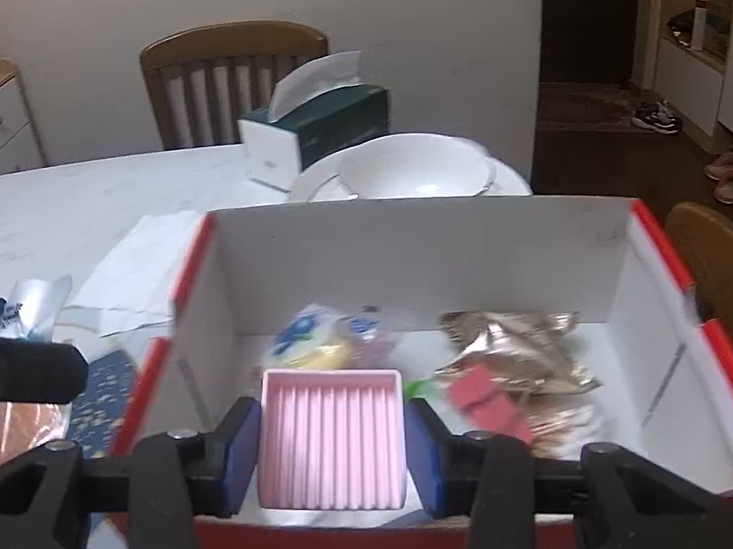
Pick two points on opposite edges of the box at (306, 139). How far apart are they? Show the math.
Real size ≈ 16.0 cm
Opposite edges: (247, 155), (388, 119)
Size in the image = √((388 − 247)² + (155 − 119)²) = 146 px
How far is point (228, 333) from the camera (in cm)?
37.7
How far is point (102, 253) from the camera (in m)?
0.519
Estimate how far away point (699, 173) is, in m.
2.039
